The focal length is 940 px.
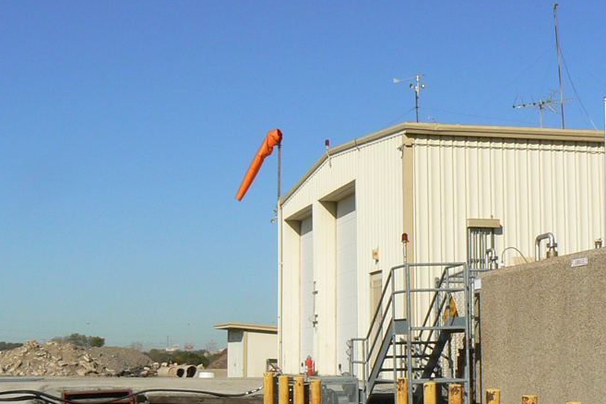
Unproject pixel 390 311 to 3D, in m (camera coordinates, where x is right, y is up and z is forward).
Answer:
(1.85, -2.32, 20.00)

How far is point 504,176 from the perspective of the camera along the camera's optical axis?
20.1m

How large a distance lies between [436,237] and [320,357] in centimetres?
705

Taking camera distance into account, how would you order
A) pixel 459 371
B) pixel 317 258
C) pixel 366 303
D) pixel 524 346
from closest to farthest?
1. pixel 524 346
2. pixel 459 371
3. pixel 366 303
4. pixel 317 258

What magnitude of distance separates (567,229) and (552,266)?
295 inches

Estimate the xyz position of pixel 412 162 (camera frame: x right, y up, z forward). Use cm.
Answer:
(225, 80, 1957)

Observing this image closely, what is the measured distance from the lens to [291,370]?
2819 cm

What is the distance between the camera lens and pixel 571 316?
12552 millimetres

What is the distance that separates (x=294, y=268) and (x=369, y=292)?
8.20 metres

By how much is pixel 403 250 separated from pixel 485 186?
7.62 ft

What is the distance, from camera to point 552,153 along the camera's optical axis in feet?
67.3

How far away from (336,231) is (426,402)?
12228 millimetres

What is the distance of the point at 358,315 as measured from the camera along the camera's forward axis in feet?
72.4

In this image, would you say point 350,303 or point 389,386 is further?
point 350,303

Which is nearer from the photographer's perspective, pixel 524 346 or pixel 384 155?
pixel 524 346

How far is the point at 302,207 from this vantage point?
1066 inches

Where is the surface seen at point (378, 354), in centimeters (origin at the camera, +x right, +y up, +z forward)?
(137, -277, 1705)

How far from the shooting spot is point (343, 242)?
2433 cm

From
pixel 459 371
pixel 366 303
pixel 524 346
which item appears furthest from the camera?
pixel 366 303

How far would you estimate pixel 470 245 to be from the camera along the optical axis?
1975 centimetres

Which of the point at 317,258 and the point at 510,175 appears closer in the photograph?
the point at 510,175

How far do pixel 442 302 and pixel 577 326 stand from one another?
4.66m

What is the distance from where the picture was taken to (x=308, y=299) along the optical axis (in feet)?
90.3
